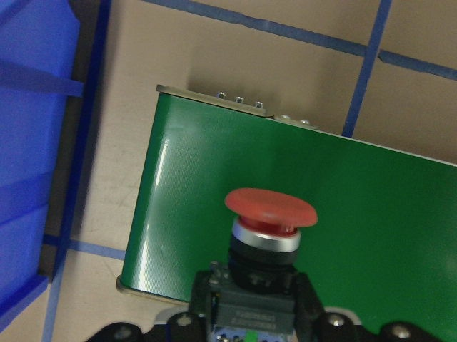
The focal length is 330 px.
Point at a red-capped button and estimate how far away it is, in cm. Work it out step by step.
Location: (267, 211)
Endpoints: (225, 202), (315, 222)
Apparent span = √((315 - 225)² + (222 - 202)²) = 92 px
Real span ≈ 4.5 cm
Depth = focal length × real span / apparent span = 330 × 4.5 / 92 = 16.1 cm
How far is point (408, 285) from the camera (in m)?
0.26
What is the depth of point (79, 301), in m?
0.33
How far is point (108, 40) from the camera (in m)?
0.29
